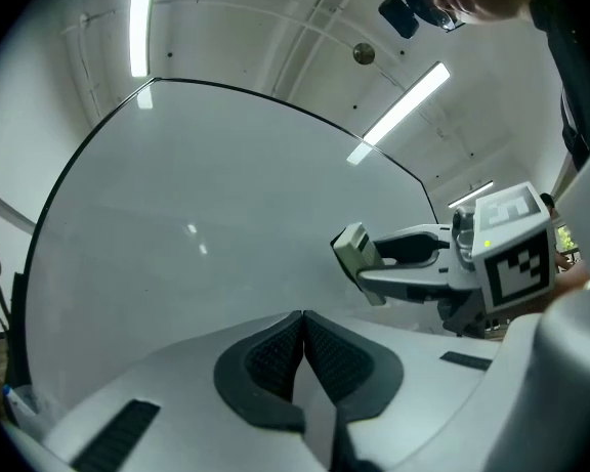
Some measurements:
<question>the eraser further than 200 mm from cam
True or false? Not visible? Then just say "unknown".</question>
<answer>false</answer>
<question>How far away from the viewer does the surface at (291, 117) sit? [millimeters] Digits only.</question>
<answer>375</answer>
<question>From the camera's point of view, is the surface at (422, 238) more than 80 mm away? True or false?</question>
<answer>true</answer>
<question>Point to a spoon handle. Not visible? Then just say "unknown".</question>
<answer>unknown</answer>
